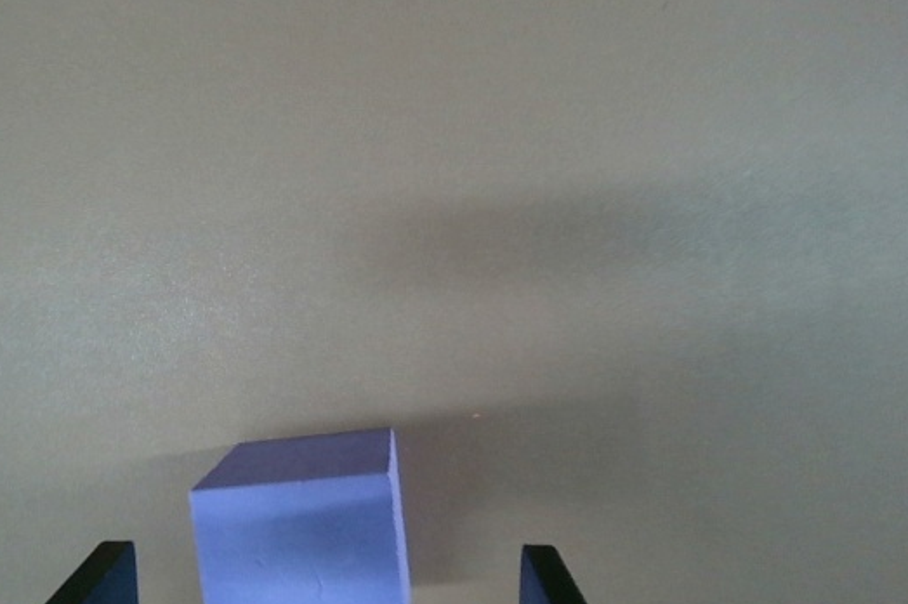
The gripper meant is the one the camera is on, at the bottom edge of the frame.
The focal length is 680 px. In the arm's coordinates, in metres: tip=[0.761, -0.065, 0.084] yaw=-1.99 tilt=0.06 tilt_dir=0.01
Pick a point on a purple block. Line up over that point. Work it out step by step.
Purple block: at (297, 518)
Spot straight below the gripper: (337, 543)
Offset right in the image ≈ -0.011 m
Offset up in the image ≈ 0.008 m
Image right, in the arm's axes = (cos(yaw), sin(yaw)) = (cos(-1.99), sin(-1.99)) = (-0.407, -0.913)
Image up, in the arm's axes = (-sin(yaw), cos(yaw)) = (0.913, -0.407)
Move = offset right × image right + offset up × image up = -0.011 × (-0.407, -0.913) + 0.008 × (0.913, -0.407) = (0.012, 0.007) m
Goal = tip + move = (0.761, -0.065) + (0.012, 0.007) = (0.773, -0.058) m
Length of the move = √(0.012² + 0.007²) = 0.014 m
Lined up already (within 0.02 m)? 0.014 < 0.02, so yes
